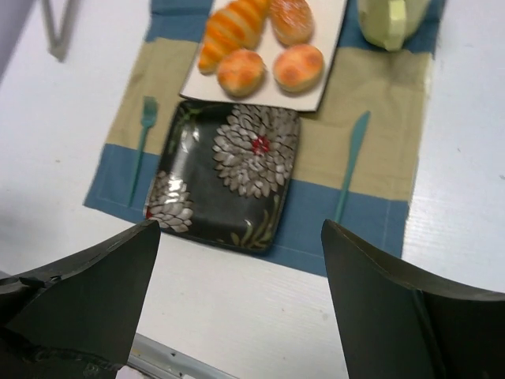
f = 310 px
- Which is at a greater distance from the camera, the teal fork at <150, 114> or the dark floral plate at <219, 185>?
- The more distant is the teal fork.
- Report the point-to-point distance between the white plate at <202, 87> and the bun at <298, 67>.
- I get 156 mm.
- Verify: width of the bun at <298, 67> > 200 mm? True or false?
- false
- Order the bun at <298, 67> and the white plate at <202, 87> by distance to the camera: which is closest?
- The bun is closest.
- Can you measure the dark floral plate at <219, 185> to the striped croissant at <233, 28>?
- Around 221 mm, point to point.
